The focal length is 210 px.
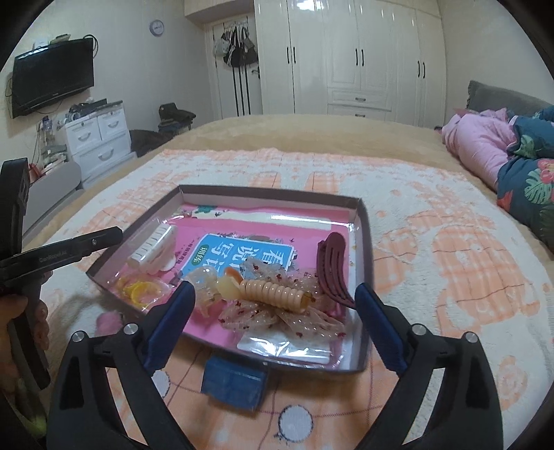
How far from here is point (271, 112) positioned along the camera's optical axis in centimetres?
239.3

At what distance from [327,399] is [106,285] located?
281mm

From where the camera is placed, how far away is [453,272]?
0.630 feet

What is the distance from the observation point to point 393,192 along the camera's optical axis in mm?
349

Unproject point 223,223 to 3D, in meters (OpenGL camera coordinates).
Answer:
(-0.076, 0.006, -0.308)

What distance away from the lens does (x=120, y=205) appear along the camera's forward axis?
38.7cm

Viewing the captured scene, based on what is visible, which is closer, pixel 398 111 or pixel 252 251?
pixel 252 251

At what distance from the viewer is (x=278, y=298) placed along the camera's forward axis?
15.9 cm

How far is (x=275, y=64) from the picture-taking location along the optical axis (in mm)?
2003

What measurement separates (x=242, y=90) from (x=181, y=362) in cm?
342.3

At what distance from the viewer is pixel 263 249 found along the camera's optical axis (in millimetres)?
255

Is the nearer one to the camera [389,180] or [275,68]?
[389,180]

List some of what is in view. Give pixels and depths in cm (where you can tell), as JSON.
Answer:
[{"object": "spiral hair tie", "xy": [274, 294]}, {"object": "blanket-covered bed", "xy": [433, 214], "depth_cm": 28.8}, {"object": "shallow box", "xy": [270, 192], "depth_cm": 31.4}, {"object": "spotted sheer scrunchie", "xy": [277, 316], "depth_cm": 15.9}]

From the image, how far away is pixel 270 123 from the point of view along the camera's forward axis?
110.5cm

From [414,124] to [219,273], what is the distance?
112.85 inches

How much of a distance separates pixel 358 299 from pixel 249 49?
11.093 feet

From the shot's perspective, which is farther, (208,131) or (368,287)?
(208,131)

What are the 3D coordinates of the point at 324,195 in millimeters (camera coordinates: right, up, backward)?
(69, 45, -291)
